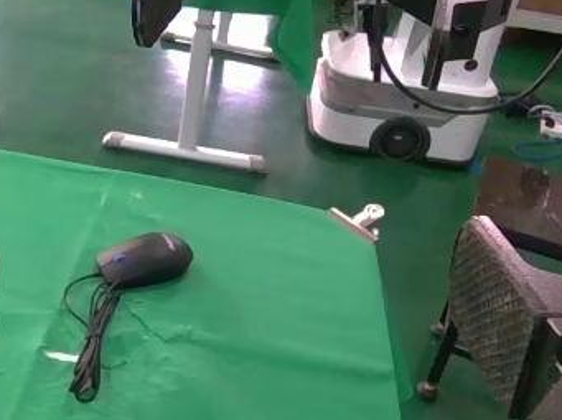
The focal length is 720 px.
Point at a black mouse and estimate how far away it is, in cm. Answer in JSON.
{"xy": [150, 259], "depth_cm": 74.7}
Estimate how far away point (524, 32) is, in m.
3.442
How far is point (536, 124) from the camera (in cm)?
263.5
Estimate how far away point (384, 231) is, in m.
2.038
